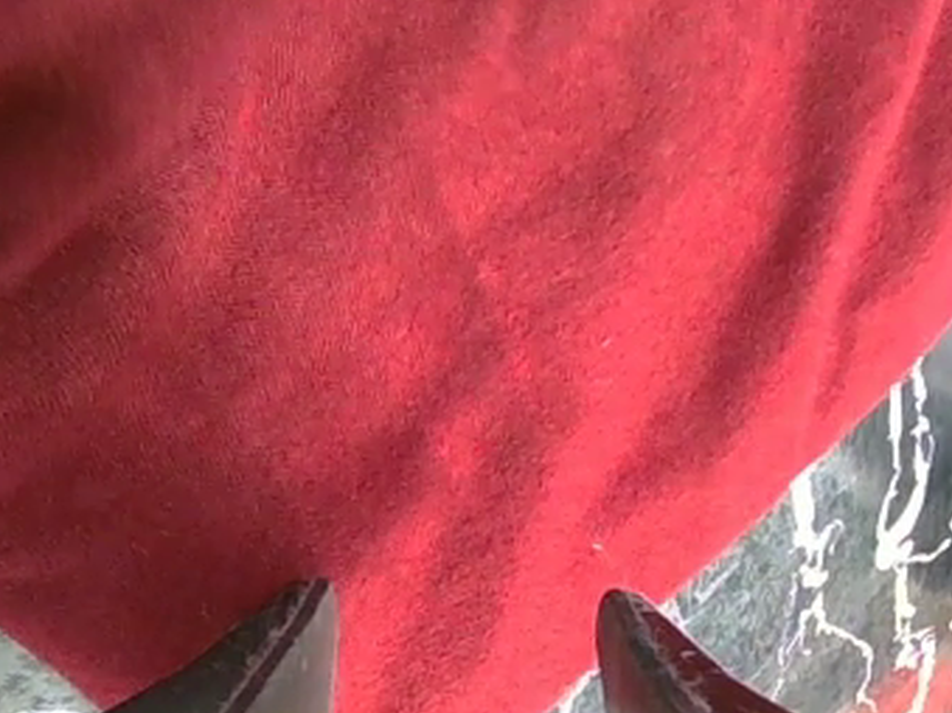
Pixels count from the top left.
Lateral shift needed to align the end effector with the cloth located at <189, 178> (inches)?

Left: 1.2 inches.

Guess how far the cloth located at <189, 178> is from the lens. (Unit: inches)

About 4.7 inches.

